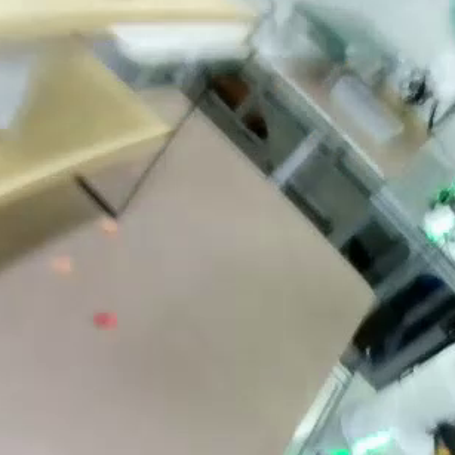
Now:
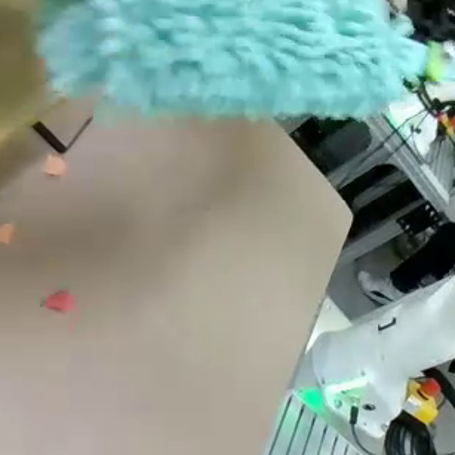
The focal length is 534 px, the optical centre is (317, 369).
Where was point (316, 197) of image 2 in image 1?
[338, 280]
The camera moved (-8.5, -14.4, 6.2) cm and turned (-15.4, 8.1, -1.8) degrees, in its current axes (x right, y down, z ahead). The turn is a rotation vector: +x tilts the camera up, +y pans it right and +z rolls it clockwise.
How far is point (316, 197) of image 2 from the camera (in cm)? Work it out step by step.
Match in image 1: (338, 280)
Lens distortion: too large to triangulate
Estimated depth ≈ 84.5 cm
